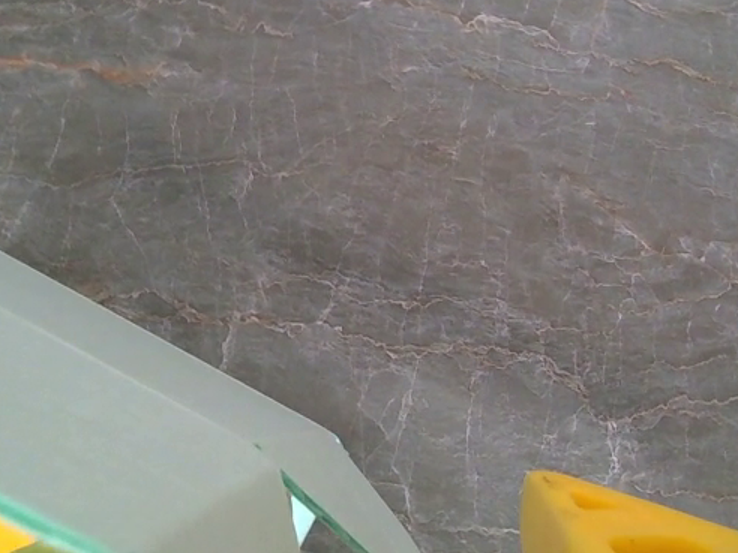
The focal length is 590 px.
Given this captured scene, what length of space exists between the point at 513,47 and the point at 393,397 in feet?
0.531

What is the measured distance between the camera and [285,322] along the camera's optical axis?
0.224 m

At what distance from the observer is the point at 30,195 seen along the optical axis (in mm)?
239

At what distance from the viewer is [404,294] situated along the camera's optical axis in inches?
8.90

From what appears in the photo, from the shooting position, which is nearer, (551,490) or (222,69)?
(551,490)

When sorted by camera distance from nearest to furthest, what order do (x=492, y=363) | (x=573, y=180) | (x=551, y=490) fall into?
(x=551, y=490) < (x=492, y=363) < (x=573, y=180)

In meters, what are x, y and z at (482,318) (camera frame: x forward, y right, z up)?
(0.223, 0.044, -0.016)

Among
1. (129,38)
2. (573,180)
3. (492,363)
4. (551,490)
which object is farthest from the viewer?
(129,38)

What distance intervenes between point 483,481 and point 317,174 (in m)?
0.135

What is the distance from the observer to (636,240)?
231 mm

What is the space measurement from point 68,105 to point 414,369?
180 millimetres

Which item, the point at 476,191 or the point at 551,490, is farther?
the point at 476,191

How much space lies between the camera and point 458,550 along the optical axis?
0.658ft

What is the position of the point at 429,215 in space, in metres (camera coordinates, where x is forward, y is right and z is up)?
(0.235, 0.025, 0.025)

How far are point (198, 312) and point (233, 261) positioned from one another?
0.023m

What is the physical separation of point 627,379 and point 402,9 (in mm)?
185

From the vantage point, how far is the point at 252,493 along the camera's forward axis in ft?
0.257

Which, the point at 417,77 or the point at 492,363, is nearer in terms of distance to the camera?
the point at 492,363

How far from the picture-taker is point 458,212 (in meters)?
0.235

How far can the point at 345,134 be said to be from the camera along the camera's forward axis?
24.5cm

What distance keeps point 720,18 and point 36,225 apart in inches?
12.20

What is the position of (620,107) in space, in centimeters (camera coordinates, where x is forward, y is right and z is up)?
(24.8, 10.9, 7.4)

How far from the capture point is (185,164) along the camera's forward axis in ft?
0.795
